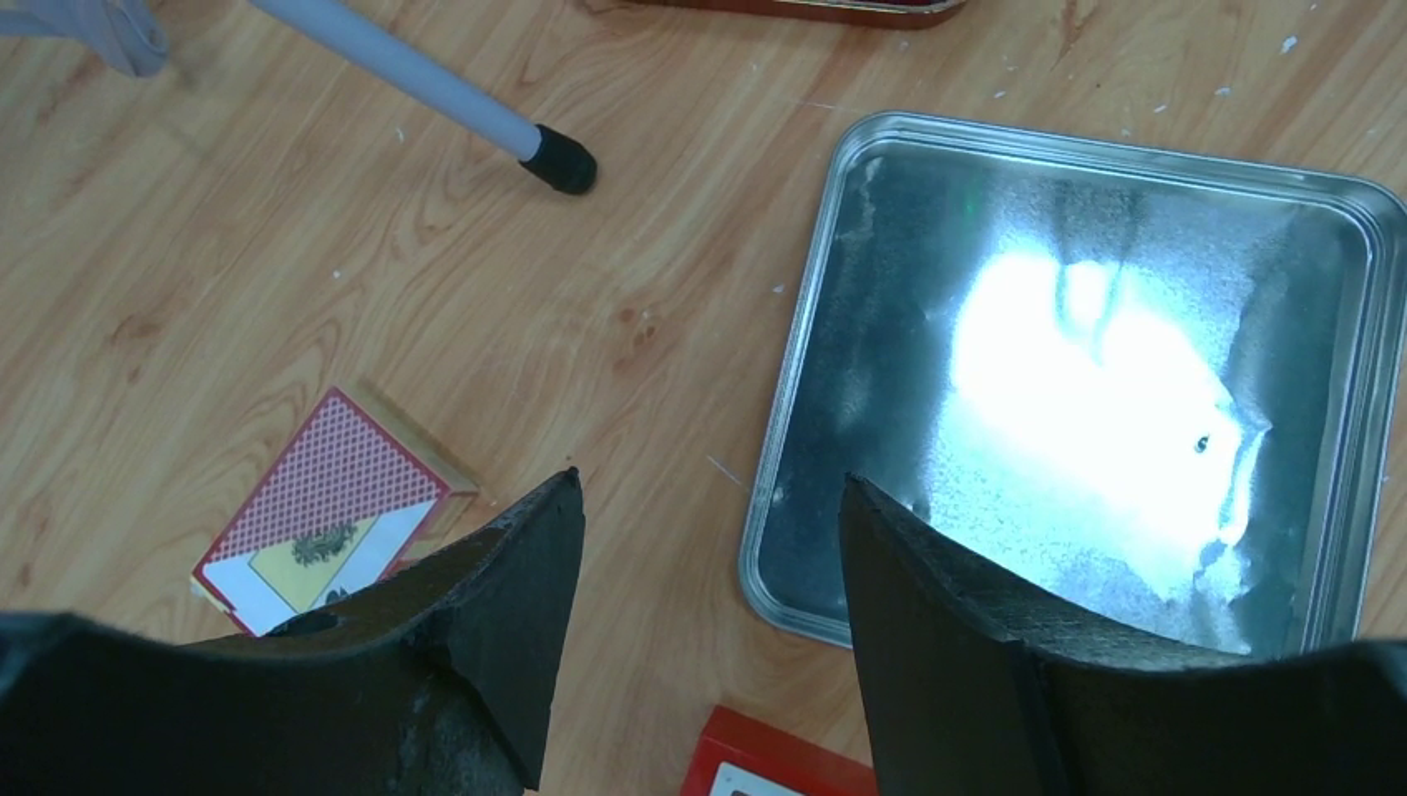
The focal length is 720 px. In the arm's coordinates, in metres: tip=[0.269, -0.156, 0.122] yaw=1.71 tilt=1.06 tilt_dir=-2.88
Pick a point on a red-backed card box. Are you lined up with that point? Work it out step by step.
Red-backed card box: at (324, 513)
Going straight down, the gripper lands at: (771, 500)
Gap right in the picture ≈ -0.162 m
Gap up in the picture ≈ -0.007 m
Picture right, in the arm's axes = (cos(yaw), sin(yaw)) = (cos(1.71), sin(1.71)) = (-0.139, 0.990)
Picture up, in the arm's axes = (-sin(yaw), cos(yaw)) = (-0.990, -0.139)
Move = gap right × picture right + gap up × picture up = -0.162 × (-0.139, 0.990) + (-0.007) × (-0.990, -0.139) = (0.029, -0.159) m
Target = tip + move = (0.269, -0.156) + (0.029, -0.159) = (0.298, -0.315) m
Distance to move = √(0.029² + (-0.159)²) = 0.162 m
Lined up (within 0.02 m)? 0.162 ≥ 0.02, so no
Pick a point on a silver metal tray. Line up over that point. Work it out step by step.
Silver metal tray: at (1079, 380)
Going straight down, the gripper lands at: (771, 500)
Gap right in the picture ≈ 0.105 m
Gap up in the picture ≈ 0.042 m
Picture right, in the arm's axes = (cos(yaw), sin(yaw)) = (cos(1.71), sin(1.71)) = (-0.139, 0.990)
Picture up, in the arm's axes = (-sin(yaw), cos(yaw)) = (-0.990, -0.139)
Move = gap right × picture right + gap up × picture up = 0.105 × (-0.139, 0.990) + 0.042 × (-0.990, -0.139) = (-0.056, 0.098) m
Target = tip + move = (0.269, -0.156) + (-0.056, 0.098) = (0.213, -0.058) m
Distance to move = √((-0.056)² + 0.098²) = 0.113 m
Lined up to begin with (within 0.02 m)? 0.113 ≥ 0.02, so no
